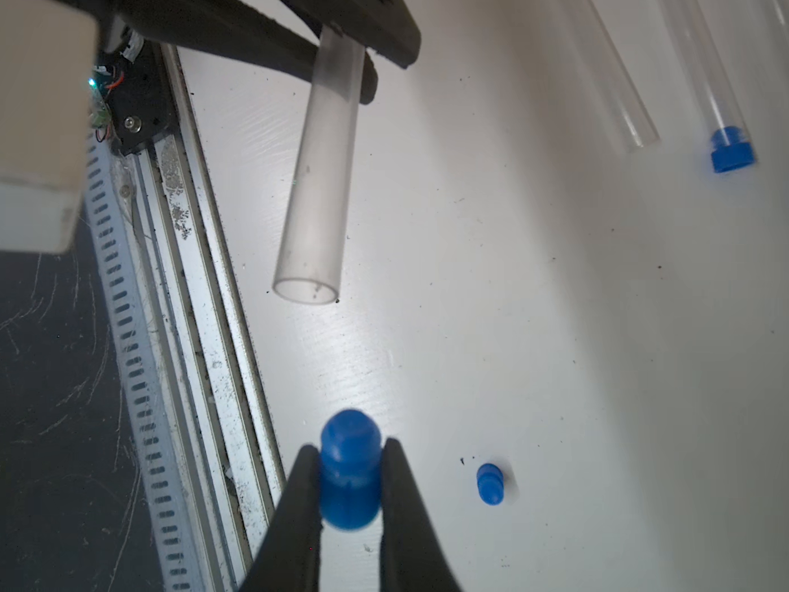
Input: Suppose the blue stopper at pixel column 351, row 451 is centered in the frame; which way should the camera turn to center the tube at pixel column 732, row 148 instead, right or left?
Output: right
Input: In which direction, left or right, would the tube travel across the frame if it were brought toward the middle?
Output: left
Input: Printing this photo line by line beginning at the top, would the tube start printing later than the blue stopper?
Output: no
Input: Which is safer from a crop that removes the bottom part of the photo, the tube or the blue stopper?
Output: the tube
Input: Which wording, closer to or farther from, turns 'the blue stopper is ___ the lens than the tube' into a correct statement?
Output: closer to
